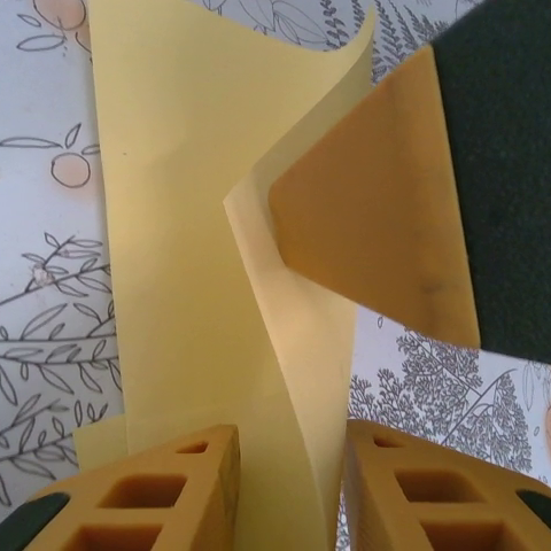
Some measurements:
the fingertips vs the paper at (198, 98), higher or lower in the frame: lower
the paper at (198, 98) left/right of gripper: left
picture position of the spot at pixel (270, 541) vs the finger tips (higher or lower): lower
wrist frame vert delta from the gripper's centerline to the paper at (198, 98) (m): up 0.063
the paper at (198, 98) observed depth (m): 0.121
